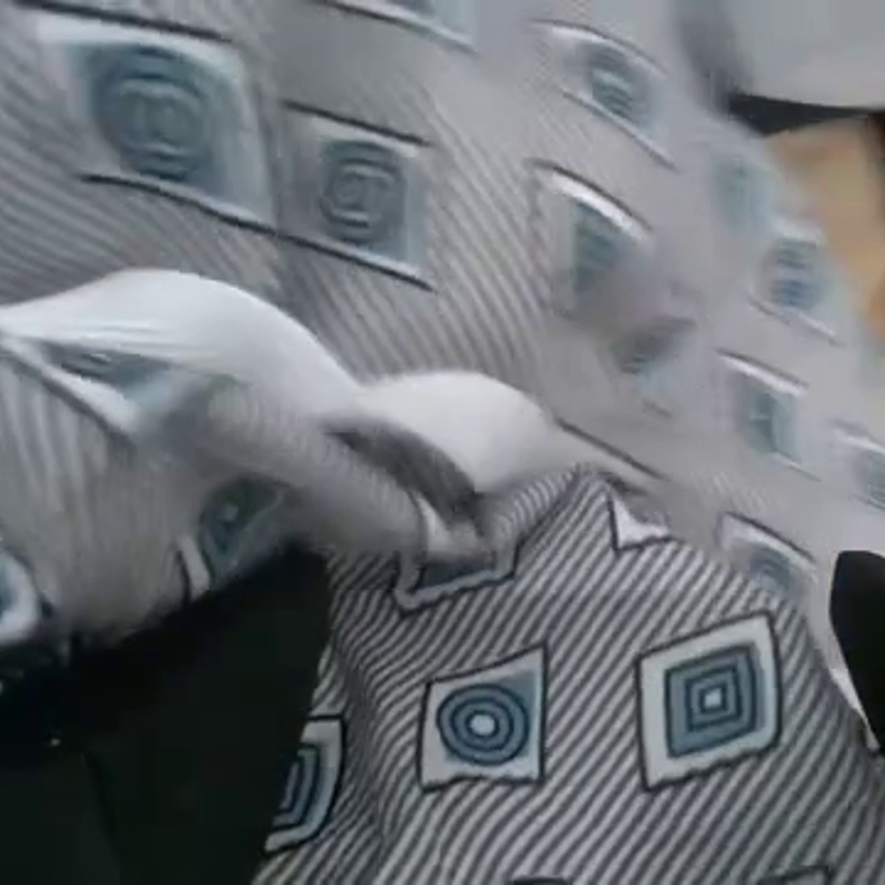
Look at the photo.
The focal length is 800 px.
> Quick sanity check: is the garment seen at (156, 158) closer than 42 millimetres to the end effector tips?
nope
